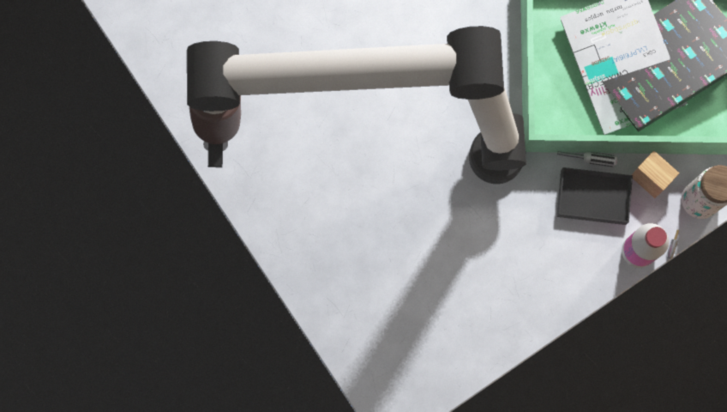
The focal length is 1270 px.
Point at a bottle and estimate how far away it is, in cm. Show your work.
Position in the image: (645, 245)
Opposite edges: (633, 232), (656, 259)
Span in the image = √((656 − 633)² + (259 − 232)²) = 35 px
True span ≈ 5.3 cm
Distance = focal length × true span / span in the image = 1270 × 5.3 / 35 = 192.3 cm
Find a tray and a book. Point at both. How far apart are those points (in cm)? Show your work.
Tray: pixel (594, 196), depth ≈ 202.8 cm
Book: pixel (613, 50), depth ≈ 203.9 cm
Gap across the image ≈ 23.7 cm
Depth gap = 203.9 − 202.8 = 1.1 cm
Total distance = √(gap across the image² + depth gap²) = √(23.7² + 1.1²) = 23.7 cm
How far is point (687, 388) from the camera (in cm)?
260.1
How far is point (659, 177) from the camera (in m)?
1.98
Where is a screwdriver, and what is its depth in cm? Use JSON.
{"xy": [593, 158], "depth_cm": 202.6}
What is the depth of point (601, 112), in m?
2.04
